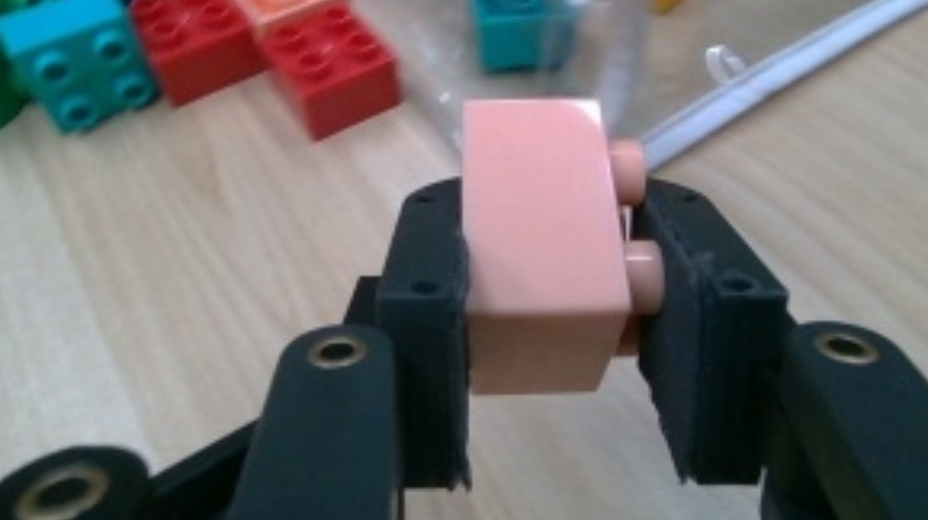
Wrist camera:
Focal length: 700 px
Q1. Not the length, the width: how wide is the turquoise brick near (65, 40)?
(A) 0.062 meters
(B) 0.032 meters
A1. B

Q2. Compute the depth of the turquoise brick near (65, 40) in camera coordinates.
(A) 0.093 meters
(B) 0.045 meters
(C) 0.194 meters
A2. C

